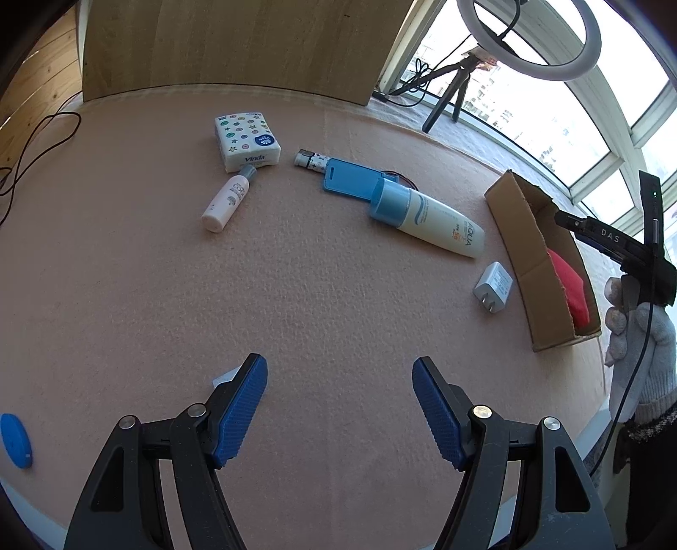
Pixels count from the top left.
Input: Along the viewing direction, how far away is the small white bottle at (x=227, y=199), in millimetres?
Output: That's 184 mm.
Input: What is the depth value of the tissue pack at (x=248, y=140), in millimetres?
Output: Somewhere near 205 mm.
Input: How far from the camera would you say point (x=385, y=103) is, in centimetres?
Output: Point (x=385, y=103) sits about 39.9 cm away.
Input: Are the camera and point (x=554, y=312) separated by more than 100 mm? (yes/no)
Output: Yes.
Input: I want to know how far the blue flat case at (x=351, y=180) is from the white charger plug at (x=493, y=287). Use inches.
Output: Straight line: 7.1 in.
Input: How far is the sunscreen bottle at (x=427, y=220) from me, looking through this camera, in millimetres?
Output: It's about 236 mm away.
